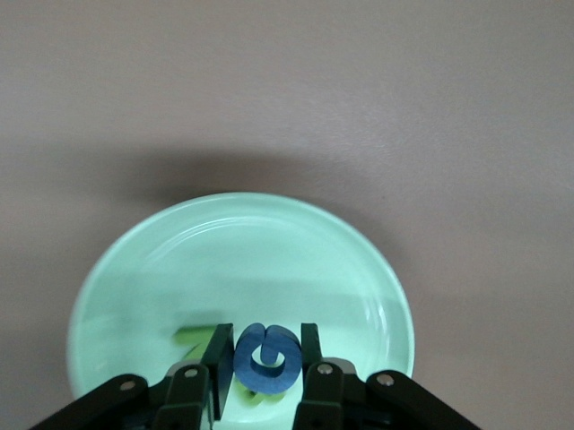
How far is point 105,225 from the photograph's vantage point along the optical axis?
20.8 centimetres

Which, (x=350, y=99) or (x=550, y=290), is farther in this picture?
(x=550, y=290)

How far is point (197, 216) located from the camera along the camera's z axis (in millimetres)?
194

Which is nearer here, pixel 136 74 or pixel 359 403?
pixel 359 403

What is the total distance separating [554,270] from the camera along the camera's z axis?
0.221m

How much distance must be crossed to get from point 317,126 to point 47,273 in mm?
187

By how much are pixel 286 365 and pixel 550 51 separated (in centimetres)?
22.5

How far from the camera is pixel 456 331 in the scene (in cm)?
22.6

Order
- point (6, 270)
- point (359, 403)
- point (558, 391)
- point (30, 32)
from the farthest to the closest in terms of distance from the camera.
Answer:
point (558, 391)
point (6, 270)
point (30, 32)
point (359, 403)

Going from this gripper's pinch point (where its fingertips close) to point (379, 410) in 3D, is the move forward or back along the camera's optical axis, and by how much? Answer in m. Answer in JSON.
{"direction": "back", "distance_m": 0.062}

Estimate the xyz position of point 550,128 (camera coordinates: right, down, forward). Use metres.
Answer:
(0.156, -0.053, 0.205)

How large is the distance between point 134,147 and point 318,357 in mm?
155

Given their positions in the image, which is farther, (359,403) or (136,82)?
(136,82)

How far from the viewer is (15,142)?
0.648ft

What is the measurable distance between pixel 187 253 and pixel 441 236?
0.156m

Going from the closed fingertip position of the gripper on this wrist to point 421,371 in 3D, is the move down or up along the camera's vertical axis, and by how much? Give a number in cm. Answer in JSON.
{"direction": "down", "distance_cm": 4.4}

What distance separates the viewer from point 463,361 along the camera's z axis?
0.230 metres

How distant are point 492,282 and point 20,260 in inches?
11.63

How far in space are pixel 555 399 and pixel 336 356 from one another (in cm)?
15.7

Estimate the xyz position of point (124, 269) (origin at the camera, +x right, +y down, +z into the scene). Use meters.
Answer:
(-0.095, 0.030, 0.198)

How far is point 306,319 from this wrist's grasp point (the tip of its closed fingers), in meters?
0.059

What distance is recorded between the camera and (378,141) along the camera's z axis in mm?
205

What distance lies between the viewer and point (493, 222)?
21.5cm

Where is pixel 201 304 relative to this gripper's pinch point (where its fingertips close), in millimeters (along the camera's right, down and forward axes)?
(-43, -5, 50)

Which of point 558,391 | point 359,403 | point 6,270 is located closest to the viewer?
point 359,403

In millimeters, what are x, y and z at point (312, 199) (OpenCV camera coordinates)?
(14, -10, 210)

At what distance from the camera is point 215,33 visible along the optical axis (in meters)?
0.191
